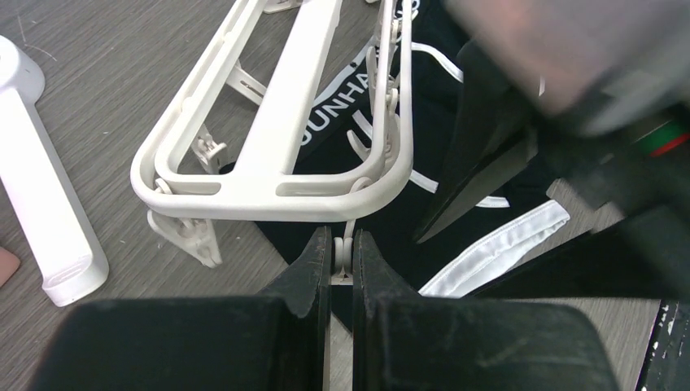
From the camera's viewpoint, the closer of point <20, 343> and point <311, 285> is point <311, 285>.
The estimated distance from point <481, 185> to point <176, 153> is 144 millimetres.
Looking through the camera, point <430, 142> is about 300 millimetres away.
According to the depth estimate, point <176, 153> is 165 millimetres from the camera.
